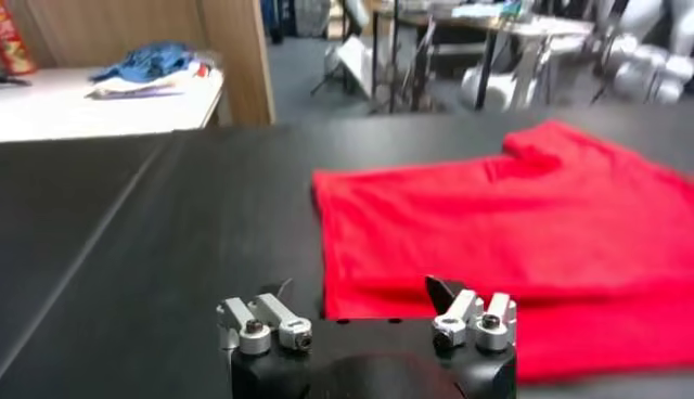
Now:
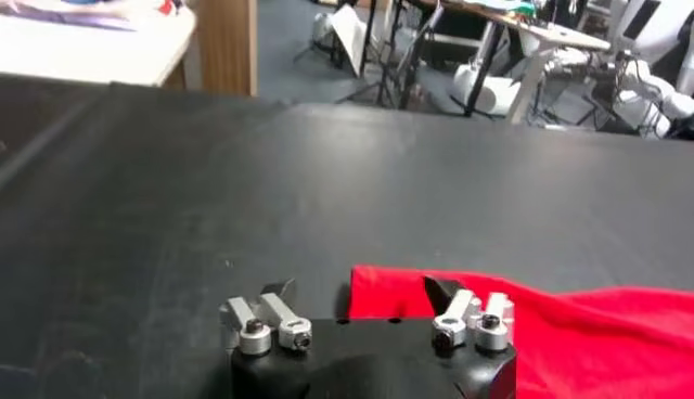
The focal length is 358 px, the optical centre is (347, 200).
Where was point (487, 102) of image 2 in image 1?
[497, 101]
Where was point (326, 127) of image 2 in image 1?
[323, 136]
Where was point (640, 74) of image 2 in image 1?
[628, 48]
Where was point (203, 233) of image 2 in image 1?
[245, 205]
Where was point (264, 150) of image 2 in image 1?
[279, 156]
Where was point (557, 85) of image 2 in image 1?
[568, 71]
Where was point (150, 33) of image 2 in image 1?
[191, 93]
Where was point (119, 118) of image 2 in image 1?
[184, 151]
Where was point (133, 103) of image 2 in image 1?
[190, 141]
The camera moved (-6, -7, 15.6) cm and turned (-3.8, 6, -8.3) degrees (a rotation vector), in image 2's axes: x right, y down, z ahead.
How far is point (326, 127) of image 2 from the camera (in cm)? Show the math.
In image 1: (323, 136)
Lens distortion: small
Without the rotation = (323, 136) rotated by (3.8, -6, 8.3) degrees = (296, 105)
Parallax in x = 296 - 326 = -30 px
Pixels from centre = 296 - 347 = -51 px
Depth = (focal length * move right - pixels from centre * move ahead) / parallax = (358 * (-6) - (-51) * 15.6) / (-30) = (-2148 - (-795.6)) / (-30) = -1352.4 / (-30) = 45.1 cm
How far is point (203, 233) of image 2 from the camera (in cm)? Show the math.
In image 1: (245, 205)
Lens distortion: small
Without the rotation = (245, 205) rotated by (3.8, -6, 8.3) degrees = (205, 163)
Parallax in y = 163 - 233 = -70 px
Pixels from centre = 163 - 200 = -37 px
Depth = (focal length * move down - pixels from centre * move ahead) / parallax = (358 * (-7) - (-37) * 15.6) / (-70) = (-2506 - (-577.2)) / (-70) = -1928.8 / (-70) = 27.6 cm
